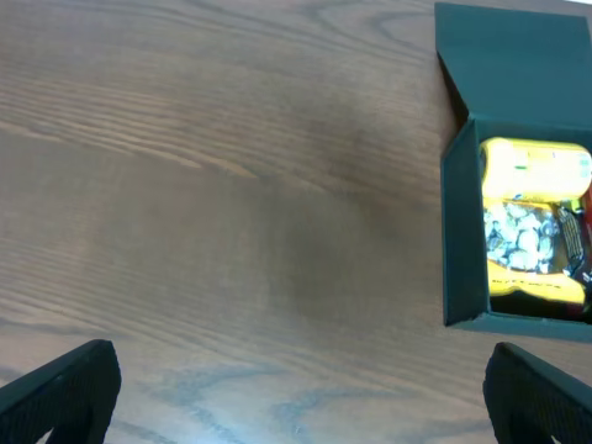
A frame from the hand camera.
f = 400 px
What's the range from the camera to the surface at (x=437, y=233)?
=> about 0.408m
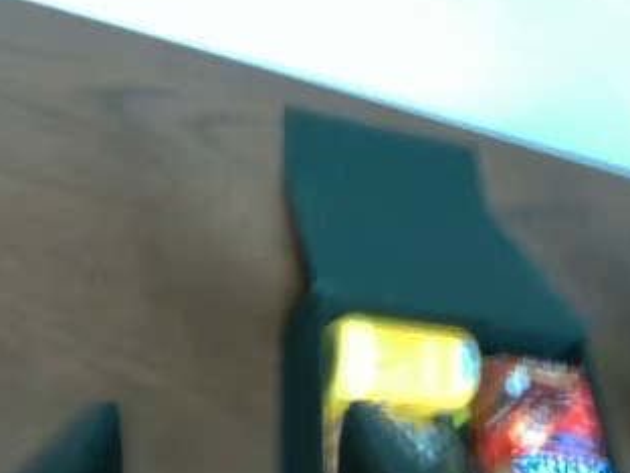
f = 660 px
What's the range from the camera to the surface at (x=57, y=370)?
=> about 0.420m
